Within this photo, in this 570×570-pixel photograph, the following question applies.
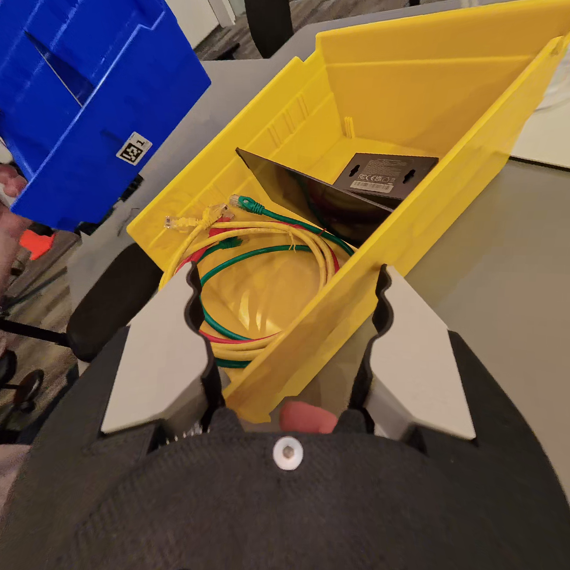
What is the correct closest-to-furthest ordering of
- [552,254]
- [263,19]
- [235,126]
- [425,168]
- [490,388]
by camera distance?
[490,388] < [552,254] < [425,168] < [235,126] < [263,19]

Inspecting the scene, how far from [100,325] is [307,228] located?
31.0 cm

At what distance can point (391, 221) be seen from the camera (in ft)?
0.388

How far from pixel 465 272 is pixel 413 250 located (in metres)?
0.059

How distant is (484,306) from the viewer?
0.172 meters

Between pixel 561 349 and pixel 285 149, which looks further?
pixel 285 149

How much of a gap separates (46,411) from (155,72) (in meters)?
0.512

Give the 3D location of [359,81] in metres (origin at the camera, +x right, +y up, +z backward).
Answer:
(0.074, 0.203, -0.242)

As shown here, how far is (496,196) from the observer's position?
0.204 meters

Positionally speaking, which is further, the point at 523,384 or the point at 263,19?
the point at 263,19

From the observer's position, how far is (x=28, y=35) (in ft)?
1.049

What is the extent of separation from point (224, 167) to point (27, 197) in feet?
0.787

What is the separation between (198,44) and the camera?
4.012 meters

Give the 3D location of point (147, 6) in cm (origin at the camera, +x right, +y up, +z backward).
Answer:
(-18.1, 36.7, -32.4)

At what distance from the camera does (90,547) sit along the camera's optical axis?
39 mm

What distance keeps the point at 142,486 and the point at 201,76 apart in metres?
0.421

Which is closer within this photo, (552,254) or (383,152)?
(552,254)

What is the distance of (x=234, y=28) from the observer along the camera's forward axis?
12.200ft

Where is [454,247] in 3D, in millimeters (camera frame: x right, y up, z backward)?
(139, 31, -200)

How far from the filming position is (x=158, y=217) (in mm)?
235

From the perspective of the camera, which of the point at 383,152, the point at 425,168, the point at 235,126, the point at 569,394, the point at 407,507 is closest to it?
the point at 407,507

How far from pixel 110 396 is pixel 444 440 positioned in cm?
8.2

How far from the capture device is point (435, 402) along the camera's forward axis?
63 millimetres
